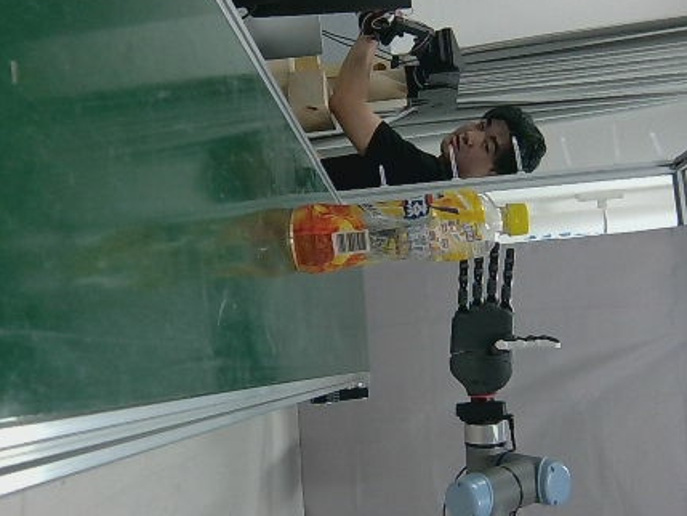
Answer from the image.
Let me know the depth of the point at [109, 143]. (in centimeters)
Depth: 31.5 centimeters.
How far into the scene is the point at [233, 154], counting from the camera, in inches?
About 21.0 inches.
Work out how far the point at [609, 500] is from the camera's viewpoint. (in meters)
Approximately 1.623 meters.
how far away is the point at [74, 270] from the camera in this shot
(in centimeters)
The point at [74, 270] sits about 27.1 centimeters away.
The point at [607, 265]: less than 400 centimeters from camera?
Yep
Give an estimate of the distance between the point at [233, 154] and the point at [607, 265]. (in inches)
roughly 53.3 inches
